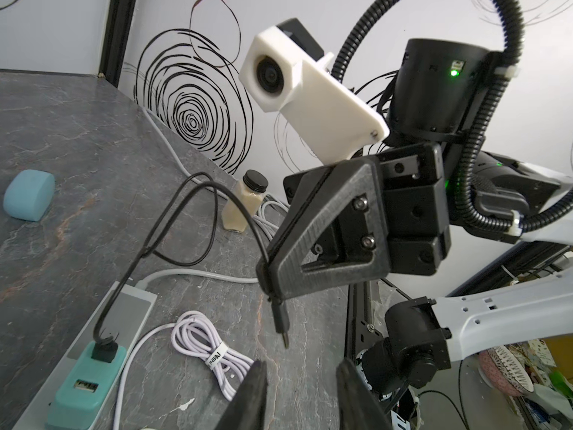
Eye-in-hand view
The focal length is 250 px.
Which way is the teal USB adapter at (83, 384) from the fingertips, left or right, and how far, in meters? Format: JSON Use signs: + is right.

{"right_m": -0.144}

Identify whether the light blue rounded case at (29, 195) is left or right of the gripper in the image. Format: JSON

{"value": "left"}

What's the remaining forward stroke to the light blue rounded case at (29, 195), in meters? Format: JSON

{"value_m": 0.185}

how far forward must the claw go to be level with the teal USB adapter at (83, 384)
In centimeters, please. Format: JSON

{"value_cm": 4.0}

